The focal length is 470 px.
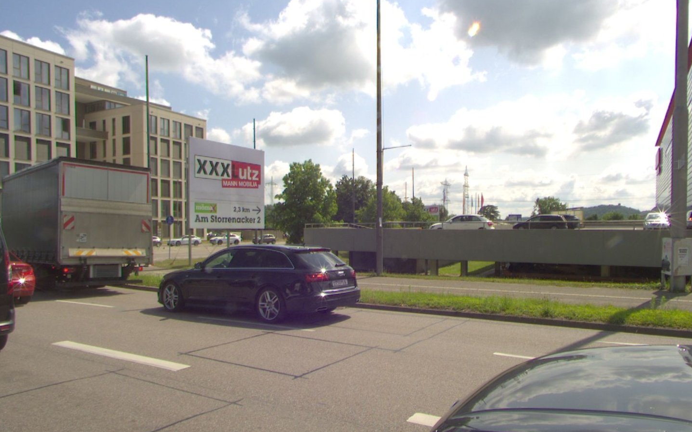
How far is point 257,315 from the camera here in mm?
9810

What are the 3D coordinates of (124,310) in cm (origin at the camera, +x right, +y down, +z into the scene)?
(-495, 203, 1061)

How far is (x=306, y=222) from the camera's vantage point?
37.9 m

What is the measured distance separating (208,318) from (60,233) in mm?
6374

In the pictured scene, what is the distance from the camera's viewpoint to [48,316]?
975 cm

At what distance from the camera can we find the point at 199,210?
23.2 meters

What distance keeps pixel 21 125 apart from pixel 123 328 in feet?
235

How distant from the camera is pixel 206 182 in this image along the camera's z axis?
928 inches

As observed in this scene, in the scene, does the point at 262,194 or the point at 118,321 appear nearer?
the point at 118,321

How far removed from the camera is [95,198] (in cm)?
1379

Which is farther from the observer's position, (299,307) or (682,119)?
(682,119)

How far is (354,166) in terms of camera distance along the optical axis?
55885 mm

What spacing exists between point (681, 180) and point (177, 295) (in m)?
12.0

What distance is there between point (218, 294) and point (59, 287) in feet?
30.7

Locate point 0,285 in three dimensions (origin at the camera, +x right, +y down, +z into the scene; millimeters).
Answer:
(-4426, 854, 6137)

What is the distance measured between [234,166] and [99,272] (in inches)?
466

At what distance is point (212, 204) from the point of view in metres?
23.9

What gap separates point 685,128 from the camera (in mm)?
11320

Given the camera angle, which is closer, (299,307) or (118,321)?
(299,307)

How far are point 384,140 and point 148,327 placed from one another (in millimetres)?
10570

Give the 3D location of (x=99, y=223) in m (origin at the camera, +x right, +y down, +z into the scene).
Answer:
(-7.09, 0.21, 13.77)

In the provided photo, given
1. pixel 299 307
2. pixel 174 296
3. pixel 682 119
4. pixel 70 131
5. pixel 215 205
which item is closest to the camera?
pixel 299 307

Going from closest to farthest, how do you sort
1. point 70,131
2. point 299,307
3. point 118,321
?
point 299,307, point 118,321, point 70,131
